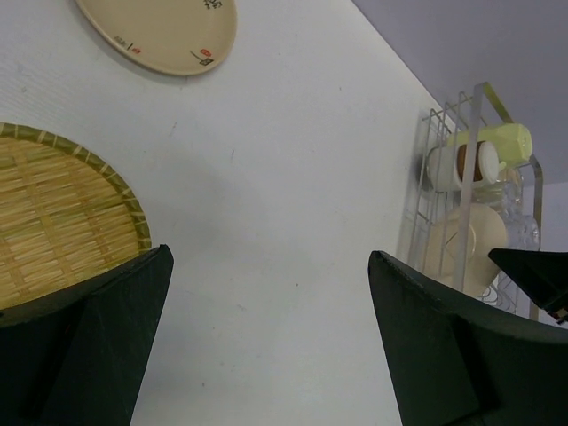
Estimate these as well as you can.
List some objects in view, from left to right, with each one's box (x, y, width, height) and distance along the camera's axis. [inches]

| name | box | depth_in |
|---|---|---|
| round woven bamboo tray | [0, 123, 151, 187] | 9.8 |
| beige plate | [75, 0, 162, 75] | 12.7 |
| white wire dish rack | [405, 83, 138, 237] | 20.3 |
| white and brown mug | [427, 141, 77, 51] | 20.7 |
| clear glass cup | [472, 182, 50, 36] | 21.5 |

